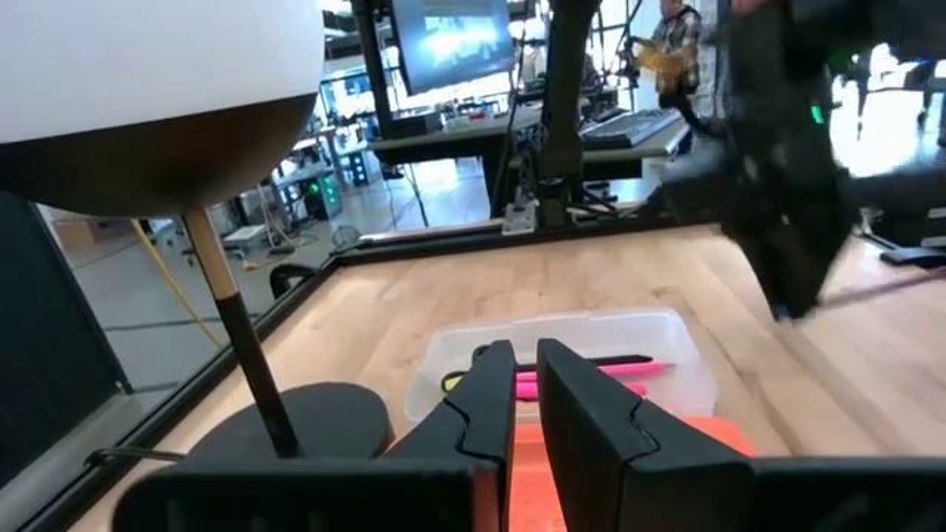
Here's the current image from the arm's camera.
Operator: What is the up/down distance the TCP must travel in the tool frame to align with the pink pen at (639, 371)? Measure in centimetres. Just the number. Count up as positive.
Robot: -15.1
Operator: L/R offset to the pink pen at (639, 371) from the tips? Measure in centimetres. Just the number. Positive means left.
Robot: -11.9
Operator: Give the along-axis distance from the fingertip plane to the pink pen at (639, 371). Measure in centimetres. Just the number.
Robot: 23.5
